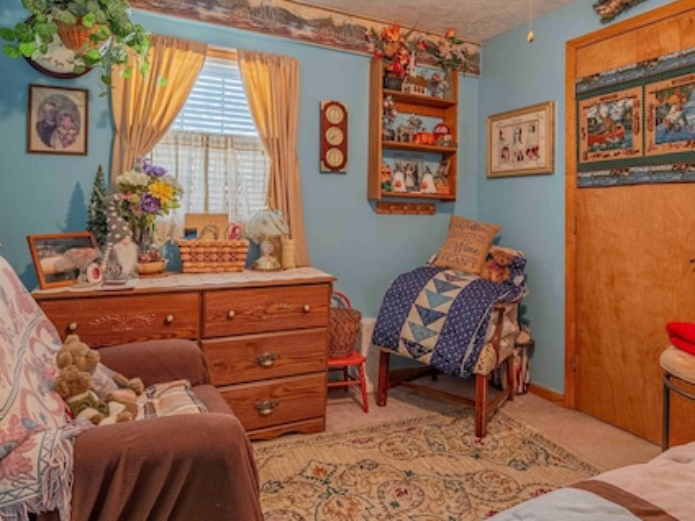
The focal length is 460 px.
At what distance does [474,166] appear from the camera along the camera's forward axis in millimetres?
3750

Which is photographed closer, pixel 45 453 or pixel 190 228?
pixel 45 453

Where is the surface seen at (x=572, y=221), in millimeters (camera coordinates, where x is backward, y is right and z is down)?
(-2961, 1492, -259)

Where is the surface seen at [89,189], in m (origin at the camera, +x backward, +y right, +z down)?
(-2.67, -1.47, -0.41)

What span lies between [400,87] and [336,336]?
6.14ft

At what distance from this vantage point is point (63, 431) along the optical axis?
3.69 feet

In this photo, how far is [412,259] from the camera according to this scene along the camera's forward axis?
3.59 metres

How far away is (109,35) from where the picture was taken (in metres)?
2.02

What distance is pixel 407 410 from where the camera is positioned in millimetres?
2968

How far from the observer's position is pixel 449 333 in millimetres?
2644

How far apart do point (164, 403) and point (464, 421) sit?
71.2 inches

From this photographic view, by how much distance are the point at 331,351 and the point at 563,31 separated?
2.62m

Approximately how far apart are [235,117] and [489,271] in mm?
1985

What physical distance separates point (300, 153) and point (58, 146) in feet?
4.61

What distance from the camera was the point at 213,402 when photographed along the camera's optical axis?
174cm

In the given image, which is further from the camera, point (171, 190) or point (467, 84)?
point (467, 84)

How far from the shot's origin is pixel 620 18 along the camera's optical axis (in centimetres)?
263

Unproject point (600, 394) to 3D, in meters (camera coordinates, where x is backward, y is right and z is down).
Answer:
(-2.83, 1.58, 0.82)

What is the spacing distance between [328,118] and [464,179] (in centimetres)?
126

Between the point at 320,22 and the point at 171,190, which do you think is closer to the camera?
the point at 171,190

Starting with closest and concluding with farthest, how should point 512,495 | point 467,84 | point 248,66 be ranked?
point 512,495
point 248,66
point 467,84

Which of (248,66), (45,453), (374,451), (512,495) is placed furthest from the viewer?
(248,66)

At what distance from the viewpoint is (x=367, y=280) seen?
3.44m
